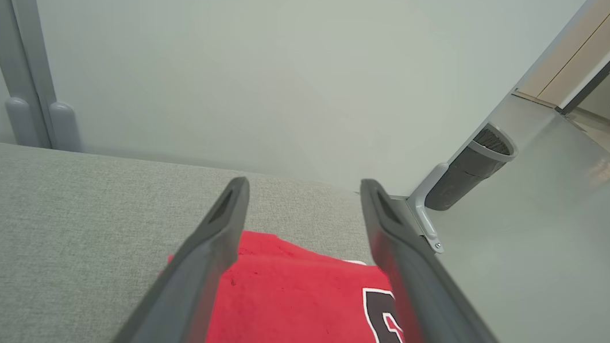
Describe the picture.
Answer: Two dark gripper fingers point toward a grey fabric surface with a red garment on it, with a pale wall behind and a dark cup-shaped object to the right.
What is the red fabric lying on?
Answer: a grey fabric-covered surface
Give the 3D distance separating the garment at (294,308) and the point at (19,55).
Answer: 59.5 cm
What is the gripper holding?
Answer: nothing; its fingers are open
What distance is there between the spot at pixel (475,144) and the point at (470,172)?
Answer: 10.4 cm
